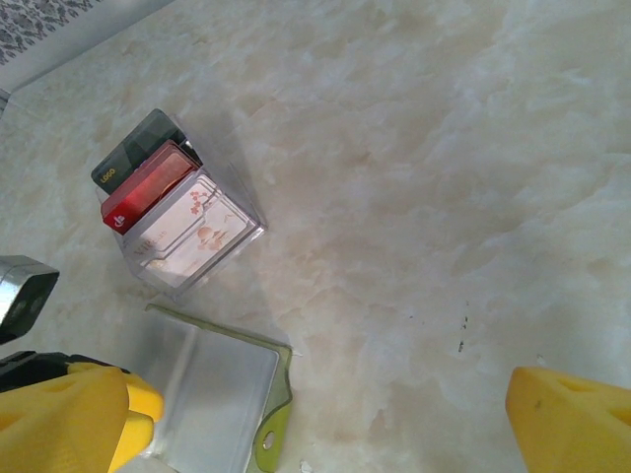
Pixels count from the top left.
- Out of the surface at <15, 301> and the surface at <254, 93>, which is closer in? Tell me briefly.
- Going with the surface at <15, 301>.
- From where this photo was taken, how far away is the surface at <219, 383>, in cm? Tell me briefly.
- Close to 27.8 cm.
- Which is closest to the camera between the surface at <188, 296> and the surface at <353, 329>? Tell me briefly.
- I'd say the surface at <353, 329>.
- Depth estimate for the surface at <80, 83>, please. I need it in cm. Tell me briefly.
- 60.4 cm.
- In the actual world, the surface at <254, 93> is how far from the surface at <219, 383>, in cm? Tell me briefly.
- About 27.5 cm apart.
